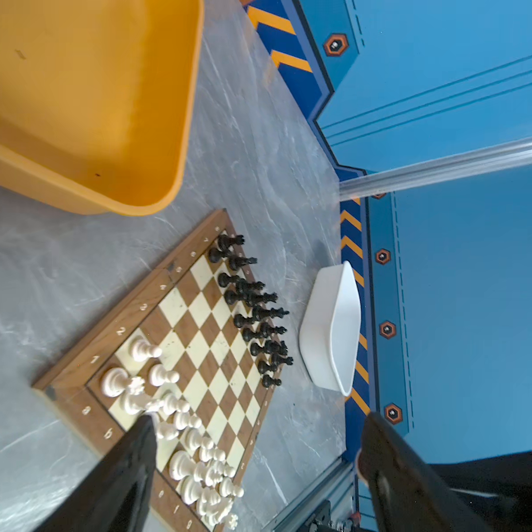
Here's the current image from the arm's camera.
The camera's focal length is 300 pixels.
Input: Is the yellow tray at (42, 93) less than 20 inches from where the fingers end? Yes or no?
Output: yes
Input: What is the remaining forward travel for the fingers to reach the board at (175, 311)?
Output: 6.5 inches
Input: how far left or right do the fingers have to go to be in line with the board at (175, 311)
Output: 3.0 inches to the left
